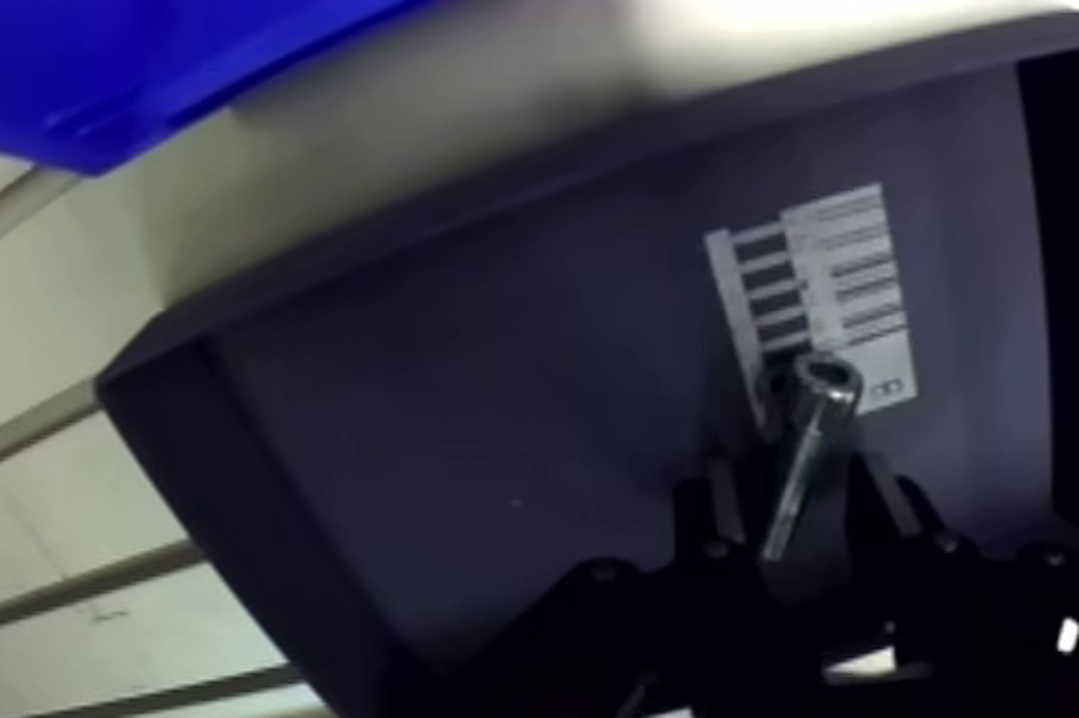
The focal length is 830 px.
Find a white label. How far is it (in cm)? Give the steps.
Location: (805, 266)
Edges: (732, 336), (900, 290)
Span in the image = sqrt((900 - 732)**2 + (336 - 290)**2) = 174 px
True span ~ 3.6 cm
Distance = focal length * true span / span in the image = 830 * 3.6 / 174 = 17.2 cm
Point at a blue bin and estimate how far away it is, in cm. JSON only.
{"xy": [93, 73], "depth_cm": 9.5}
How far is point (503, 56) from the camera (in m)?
0.138
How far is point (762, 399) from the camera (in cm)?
17.2
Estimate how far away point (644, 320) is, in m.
0.161
